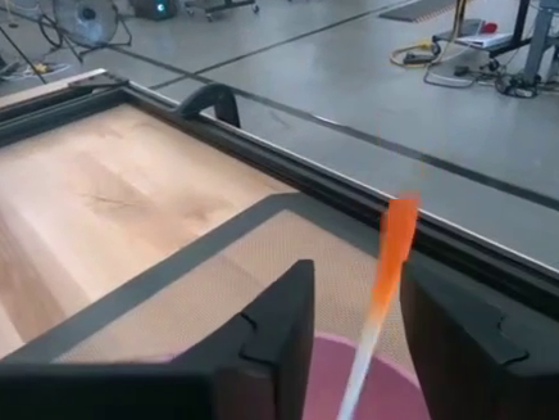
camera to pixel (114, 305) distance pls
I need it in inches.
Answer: 11.5
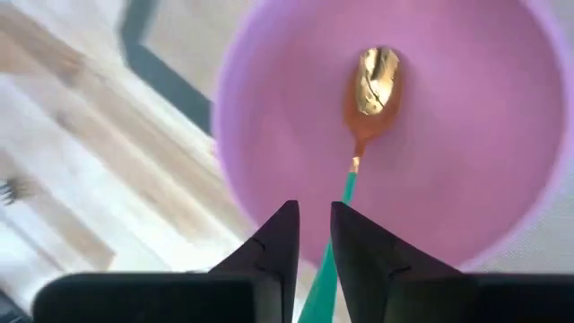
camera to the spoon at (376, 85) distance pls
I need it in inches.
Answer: 6.9
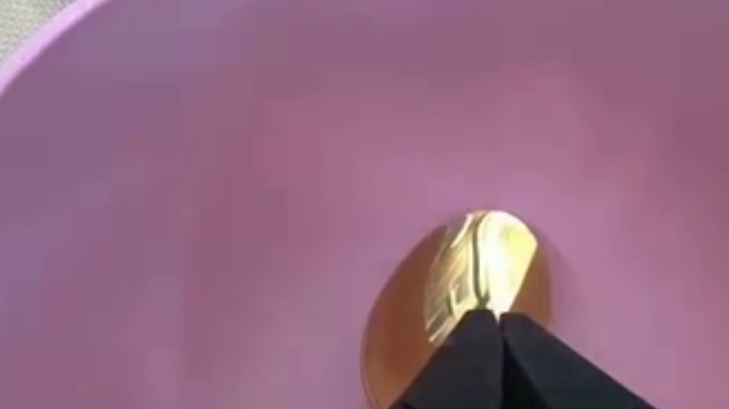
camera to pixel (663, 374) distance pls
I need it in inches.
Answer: 5.3
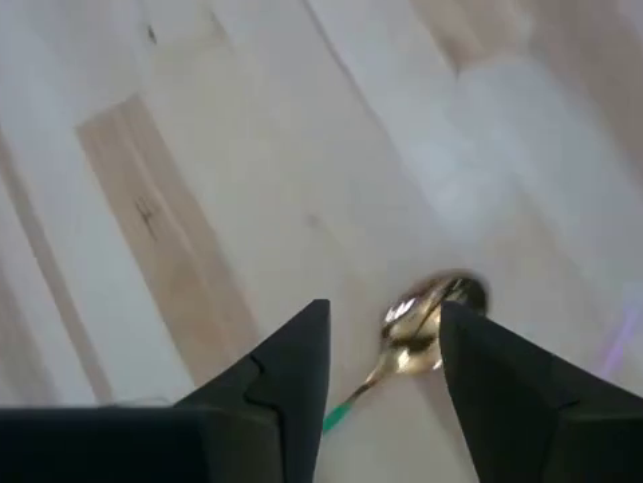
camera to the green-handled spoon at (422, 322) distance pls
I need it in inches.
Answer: 7.6
